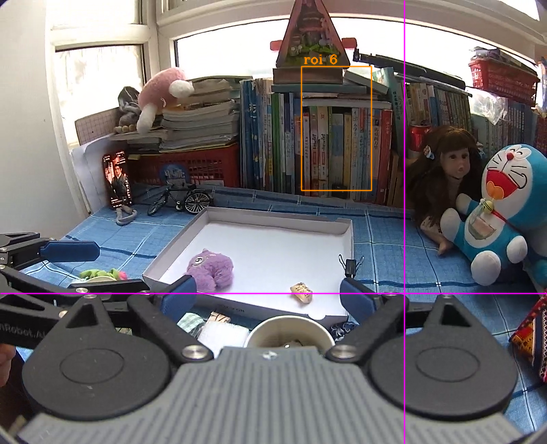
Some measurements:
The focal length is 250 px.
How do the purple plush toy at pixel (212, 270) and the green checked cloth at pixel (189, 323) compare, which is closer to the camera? green checked cloth
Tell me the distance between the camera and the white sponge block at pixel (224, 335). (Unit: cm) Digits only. 23.6
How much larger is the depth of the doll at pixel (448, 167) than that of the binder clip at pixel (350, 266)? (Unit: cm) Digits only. 5.8
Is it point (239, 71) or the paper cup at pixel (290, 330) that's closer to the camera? paper cup at pixel (290, 330)
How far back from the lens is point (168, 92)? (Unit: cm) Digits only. 55.5
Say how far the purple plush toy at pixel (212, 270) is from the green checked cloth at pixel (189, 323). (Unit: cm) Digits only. 11.0
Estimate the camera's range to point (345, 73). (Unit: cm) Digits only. 48.3
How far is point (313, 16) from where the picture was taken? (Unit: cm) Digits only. 47.8
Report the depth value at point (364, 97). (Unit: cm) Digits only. 49.4
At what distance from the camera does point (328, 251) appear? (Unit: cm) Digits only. 43.0
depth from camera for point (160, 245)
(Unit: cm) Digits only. 46.7
